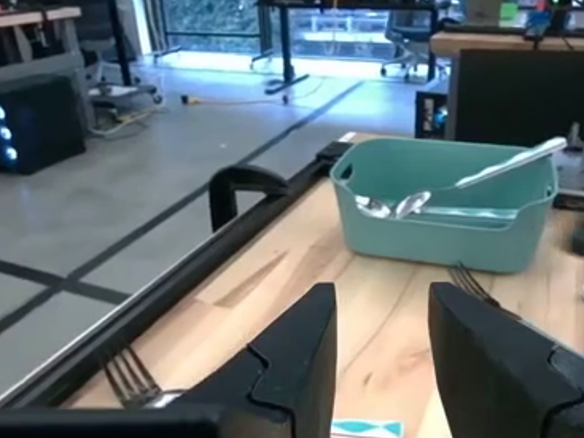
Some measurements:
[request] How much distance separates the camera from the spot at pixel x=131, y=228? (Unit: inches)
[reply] roughly 94.1 inches
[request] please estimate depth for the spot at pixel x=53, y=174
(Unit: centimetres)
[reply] roughly 304.3 centimetres
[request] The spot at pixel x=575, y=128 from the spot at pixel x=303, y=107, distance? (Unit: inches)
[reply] roughly 133.0 inches
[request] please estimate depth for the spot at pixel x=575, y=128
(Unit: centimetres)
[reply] roughly 68.3 centimetres
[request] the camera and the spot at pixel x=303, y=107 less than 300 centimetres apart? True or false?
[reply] false
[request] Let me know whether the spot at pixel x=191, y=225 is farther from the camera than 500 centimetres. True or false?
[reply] false
